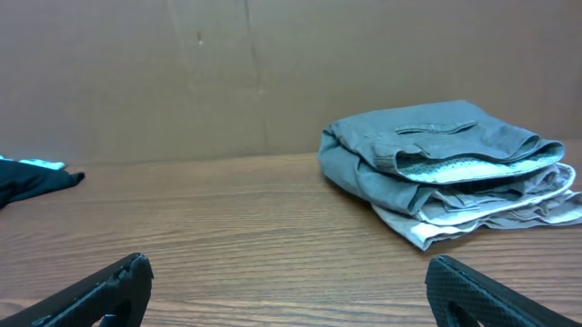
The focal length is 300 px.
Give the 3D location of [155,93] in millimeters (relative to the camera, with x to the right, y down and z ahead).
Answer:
(-279, -145, 615)

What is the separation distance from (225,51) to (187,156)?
25.2 cm

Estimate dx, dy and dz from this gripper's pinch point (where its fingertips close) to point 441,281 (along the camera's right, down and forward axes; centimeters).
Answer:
(4.5, 0.0, -0.8)

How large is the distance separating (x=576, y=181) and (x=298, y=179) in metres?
0.429

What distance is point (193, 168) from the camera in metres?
0.629

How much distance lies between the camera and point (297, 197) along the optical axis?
479 millimetres

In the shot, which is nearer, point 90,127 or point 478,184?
point 478,184

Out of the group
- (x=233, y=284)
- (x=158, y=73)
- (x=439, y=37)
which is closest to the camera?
(x=233, y=284)

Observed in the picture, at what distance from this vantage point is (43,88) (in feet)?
2.049

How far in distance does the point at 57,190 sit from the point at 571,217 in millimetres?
854

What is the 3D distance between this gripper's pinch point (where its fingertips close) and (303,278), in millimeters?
251

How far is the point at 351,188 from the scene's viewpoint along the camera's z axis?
1.373 feet

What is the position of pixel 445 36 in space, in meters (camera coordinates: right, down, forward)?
(0.291, -0.233, 0.543)

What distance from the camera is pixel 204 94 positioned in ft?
2.003

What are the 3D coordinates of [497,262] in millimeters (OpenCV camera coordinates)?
(228, 110, 317)

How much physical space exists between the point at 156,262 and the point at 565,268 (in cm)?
46.1

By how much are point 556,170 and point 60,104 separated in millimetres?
881

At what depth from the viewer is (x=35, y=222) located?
1.608 ft

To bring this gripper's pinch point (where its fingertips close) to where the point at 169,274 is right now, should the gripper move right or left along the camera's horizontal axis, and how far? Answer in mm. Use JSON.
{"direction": "left", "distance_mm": 142}

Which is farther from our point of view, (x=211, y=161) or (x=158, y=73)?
(x=211, y=161)

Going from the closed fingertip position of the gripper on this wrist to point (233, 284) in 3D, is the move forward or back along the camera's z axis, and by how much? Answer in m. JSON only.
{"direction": "forward", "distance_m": 0.234}

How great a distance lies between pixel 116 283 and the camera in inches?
3.03

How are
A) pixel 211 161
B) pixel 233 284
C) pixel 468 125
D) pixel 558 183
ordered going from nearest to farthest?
pixel 233 284, pixel 558 183, pixel 468 125, pixel 211 161

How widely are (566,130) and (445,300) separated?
0.750 m

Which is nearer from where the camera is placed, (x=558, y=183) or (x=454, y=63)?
(x=558, y=183)

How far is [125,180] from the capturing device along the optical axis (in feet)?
1.990

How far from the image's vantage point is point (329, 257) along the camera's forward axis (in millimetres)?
351
